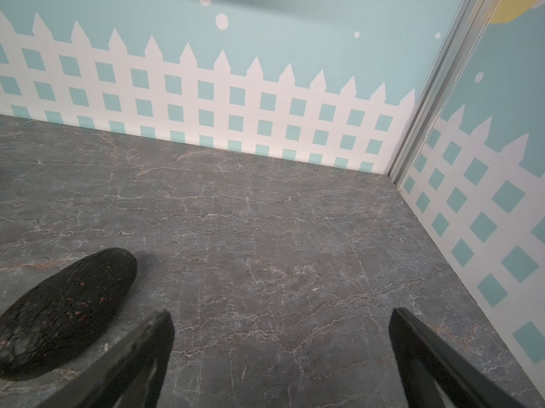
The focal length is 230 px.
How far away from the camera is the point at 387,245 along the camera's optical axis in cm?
31.3

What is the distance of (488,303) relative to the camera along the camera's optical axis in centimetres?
29.6

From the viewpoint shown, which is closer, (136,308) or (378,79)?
(136,308)

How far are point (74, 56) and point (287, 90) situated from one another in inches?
15.04

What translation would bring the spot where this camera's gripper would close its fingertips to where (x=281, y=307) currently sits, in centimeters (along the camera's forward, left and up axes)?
(13.0, -0.7, -4.8)

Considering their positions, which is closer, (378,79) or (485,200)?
(485,200)

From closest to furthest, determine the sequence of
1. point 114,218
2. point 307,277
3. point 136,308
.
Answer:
1. point 136,308
2. point 307,277
3. point 114,218

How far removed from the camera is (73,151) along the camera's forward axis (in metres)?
0.374

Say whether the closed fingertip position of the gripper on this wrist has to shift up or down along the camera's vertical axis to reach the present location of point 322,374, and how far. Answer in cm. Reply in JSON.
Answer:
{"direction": "down", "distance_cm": 8.2}

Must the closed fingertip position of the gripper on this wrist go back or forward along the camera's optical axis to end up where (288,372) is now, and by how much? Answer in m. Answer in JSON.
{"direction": "forward", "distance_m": 0.091}

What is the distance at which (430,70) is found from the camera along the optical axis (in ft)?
1.308

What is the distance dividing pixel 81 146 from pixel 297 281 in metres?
0.403

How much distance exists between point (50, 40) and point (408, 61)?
62.7 centimetres

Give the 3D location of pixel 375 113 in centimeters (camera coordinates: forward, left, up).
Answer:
(44.7, -20.8, 17.1)

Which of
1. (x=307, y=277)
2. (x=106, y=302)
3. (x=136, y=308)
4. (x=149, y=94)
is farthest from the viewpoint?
(x=149, y=94)

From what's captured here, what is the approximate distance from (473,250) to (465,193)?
82mm

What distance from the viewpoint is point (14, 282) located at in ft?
0.695

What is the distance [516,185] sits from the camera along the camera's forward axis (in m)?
0.271

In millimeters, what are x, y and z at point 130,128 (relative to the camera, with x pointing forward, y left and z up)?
(480, 292, 148)

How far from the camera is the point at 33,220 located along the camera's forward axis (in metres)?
0.262

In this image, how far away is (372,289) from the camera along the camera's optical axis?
25.6cm

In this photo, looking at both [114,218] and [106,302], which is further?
[114,218]

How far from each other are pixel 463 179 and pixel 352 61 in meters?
0.263

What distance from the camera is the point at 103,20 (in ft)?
1.242

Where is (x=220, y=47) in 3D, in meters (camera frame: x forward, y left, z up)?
(0.394, 0.089, 0.257)

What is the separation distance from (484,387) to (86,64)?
1.959ft

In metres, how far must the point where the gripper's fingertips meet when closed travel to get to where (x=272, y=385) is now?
0.117
